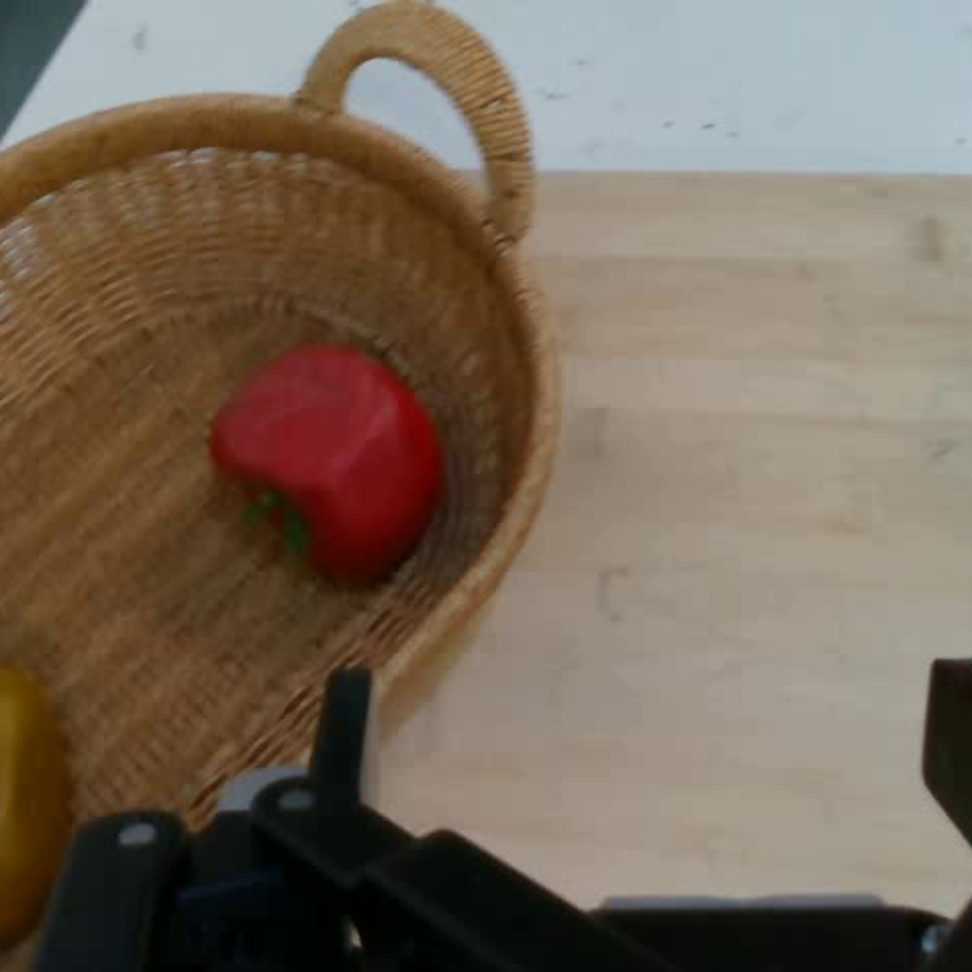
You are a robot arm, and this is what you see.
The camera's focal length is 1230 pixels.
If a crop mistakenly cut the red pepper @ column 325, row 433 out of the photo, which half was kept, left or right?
right

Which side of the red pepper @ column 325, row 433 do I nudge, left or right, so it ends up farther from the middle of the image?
right

